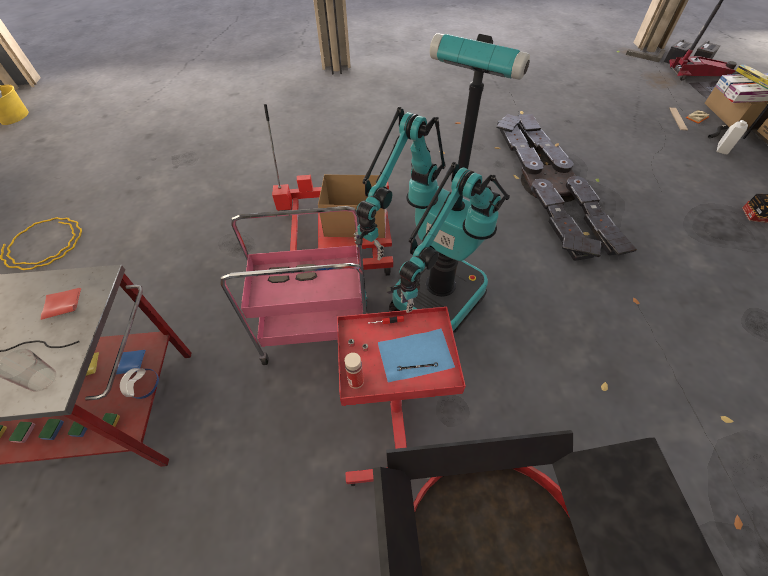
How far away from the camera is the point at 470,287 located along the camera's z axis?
8.543 ft

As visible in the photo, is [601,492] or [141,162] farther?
[141,162]

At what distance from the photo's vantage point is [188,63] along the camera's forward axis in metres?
5.097

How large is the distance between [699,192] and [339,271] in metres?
3.302

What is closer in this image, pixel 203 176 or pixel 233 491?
pixel 233 491

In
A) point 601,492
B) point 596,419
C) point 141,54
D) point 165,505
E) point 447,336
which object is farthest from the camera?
point 141,54

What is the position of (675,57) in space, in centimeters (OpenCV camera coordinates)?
(352.4, -278.7, 483.6)

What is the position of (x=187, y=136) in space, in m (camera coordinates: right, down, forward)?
(-2.020, -1.558, 4.112)

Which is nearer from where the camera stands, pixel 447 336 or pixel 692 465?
pixel 447 336

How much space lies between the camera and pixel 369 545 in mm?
1964

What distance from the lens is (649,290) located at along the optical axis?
9.400 ft

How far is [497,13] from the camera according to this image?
19.471 feet

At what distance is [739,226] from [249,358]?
391.7 cm

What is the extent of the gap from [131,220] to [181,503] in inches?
93.81

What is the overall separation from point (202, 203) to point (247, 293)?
1.695m

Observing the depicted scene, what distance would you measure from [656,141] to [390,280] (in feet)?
10.331

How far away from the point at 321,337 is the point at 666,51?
19.215 ft

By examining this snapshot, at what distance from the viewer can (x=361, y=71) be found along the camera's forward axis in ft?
16.094

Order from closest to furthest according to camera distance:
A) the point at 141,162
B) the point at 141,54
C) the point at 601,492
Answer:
1. the point at 601,492
2. the point at 141,162
3. the point at 141,54

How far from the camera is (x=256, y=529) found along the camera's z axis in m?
2.011

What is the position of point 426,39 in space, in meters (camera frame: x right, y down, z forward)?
(0.577, -3.373, 5.429)

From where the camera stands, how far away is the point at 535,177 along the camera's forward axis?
3563mm

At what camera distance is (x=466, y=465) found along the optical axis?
1.105m
